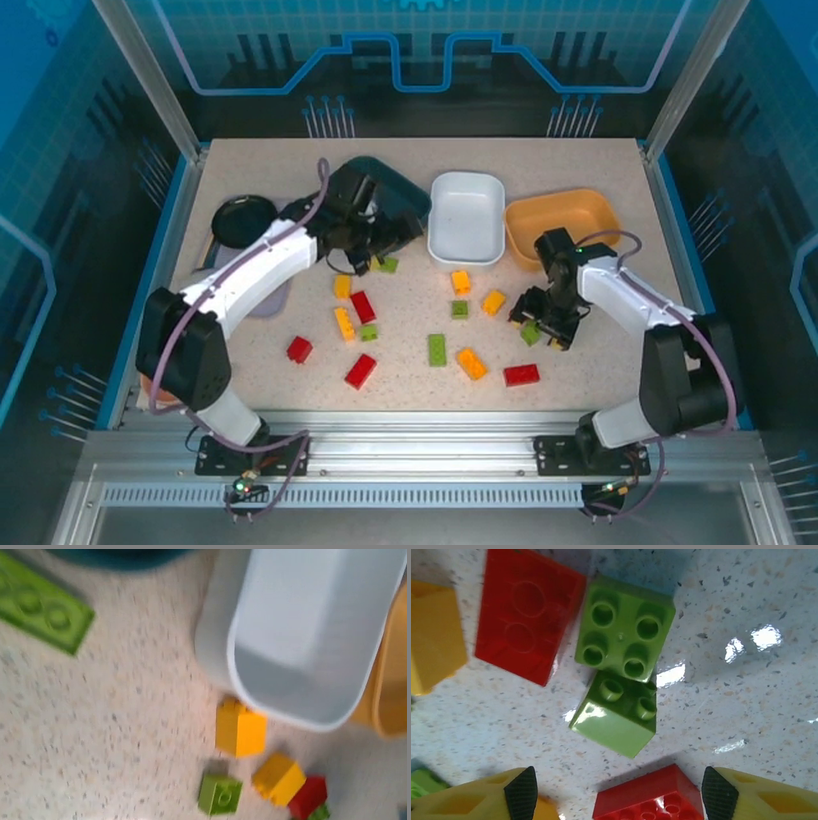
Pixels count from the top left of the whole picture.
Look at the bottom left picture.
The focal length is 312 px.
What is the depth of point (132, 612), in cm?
21.4
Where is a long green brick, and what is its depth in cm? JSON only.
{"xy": [28, 607], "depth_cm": 17.1}
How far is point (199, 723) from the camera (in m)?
0.268
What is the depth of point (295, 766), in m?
0.309
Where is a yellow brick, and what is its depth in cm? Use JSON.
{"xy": [241, 728], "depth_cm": 25.5}
